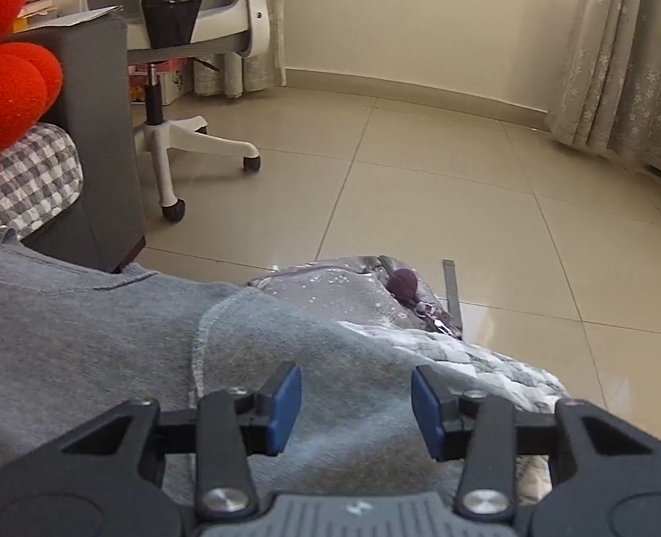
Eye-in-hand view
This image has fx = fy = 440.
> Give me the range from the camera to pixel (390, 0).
1.7m.
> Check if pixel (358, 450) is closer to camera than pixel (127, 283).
Yes.
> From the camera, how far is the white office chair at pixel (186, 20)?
0.8m.
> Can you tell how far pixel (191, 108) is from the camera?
1.7m.
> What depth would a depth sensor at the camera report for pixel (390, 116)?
1.7m.
